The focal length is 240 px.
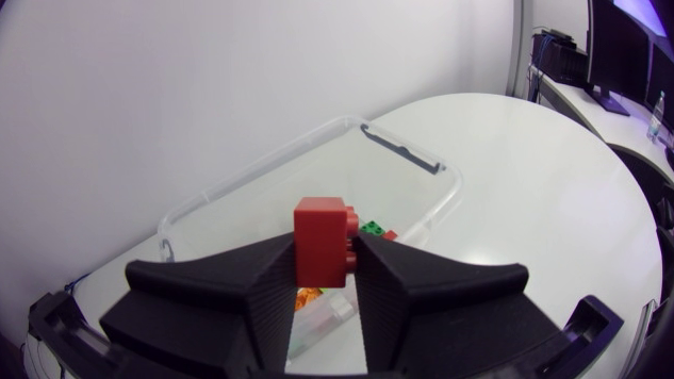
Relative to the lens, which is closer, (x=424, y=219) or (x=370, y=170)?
(x=424, y=219)

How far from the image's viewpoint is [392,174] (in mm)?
300

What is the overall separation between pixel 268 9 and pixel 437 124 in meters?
0.486

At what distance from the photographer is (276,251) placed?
6.9 cm

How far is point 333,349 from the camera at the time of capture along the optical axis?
0.265 m

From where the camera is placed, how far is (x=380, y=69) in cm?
57.3

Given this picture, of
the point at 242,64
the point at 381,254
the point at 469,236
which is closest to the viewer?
the point at 381,254

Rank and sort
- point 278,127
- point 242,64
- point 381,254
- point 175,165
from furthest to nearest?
point 278,127 > point 175,165 > point 242,64 > point 381,254

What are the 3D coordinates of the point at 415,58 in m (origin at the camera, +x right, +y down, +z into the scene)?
(0.240, -0.386, 0.615)

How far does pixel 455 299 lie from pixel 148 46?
0.479 meters

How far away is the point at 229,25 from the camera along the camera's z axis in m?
0.323

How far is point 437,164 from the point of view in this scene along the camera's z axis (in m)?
0.229

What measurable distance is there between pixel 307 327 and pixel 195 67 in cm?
42.9

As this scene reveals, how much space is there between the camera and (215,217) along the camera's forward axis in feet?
0.856

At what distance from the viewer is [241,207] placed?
0.277m

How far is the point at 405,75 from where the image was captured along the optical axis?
630 millimetres

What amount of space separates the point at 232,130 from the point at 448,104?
1.984 ft

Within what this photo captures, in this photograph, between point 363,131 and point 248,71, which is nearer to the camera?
point 363,131

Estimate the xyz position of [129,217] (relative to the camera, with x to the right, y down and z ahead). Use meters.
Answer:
(-0.465, 0.075, 0.393)

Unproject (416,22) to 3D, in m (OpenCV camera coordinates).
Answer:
(0.236, -0.468, 0.541)

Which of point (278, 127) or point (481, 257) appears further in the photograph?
point (278, 127)

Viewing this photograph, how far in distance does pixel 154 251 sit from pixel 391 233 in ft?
1.594

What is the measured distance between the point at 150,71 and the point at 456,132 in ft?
2.222
